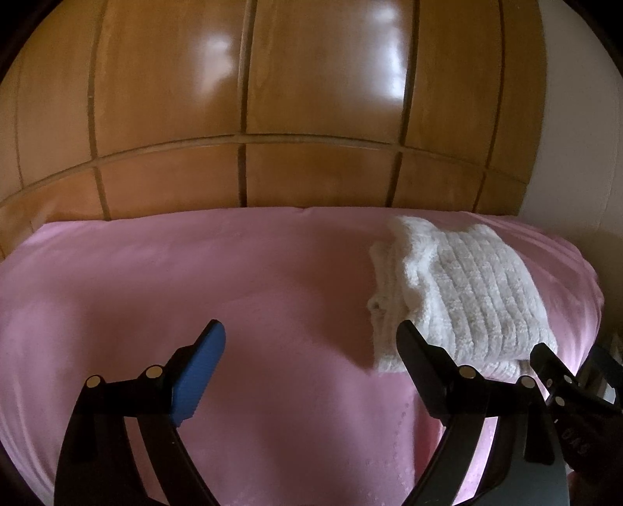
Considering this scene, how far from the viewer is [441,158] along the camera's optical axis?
584mm

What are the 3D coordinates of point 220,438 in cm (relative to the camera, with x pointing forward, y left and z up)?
(14.3, 7.4, -15.1)

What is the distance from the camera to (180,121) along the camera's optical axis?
39.9cm

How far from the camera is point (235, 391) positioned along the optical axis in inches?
7.27

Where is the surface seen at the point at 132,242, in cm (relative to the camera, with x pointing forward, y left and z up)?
(36.6, 34.4, 2.5)

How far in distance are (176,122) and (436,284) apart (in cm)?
55.1

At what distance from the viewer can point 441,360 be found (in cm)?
8.3

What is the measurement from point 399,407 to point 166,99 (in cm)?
64.0

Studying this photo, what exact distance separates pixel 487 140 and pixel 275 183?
2.334 feet

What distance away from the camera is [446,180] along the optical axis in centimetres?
63.3

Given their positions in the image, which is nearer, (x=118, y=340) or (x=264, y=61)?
(x=118, y=340)

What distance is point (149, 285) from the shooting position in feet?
0.922

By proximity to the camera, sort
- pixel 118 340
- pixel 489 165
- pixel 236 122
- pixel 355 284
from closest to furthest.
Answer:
pixel 118 340, pixel 355 284, pixel 236 122, pixel 489 165

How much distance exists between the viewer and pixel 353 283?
0.332m

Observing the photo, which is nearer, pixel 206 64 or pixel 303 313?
pixel 303 313

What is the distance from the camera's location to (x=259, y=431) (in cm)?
15.5

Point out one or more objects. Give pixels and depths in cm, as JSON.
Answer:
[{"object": "pink blanket", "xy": [195, 280], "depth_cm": 30.6}]

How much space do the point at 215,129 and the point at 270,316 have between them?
16.22 inches
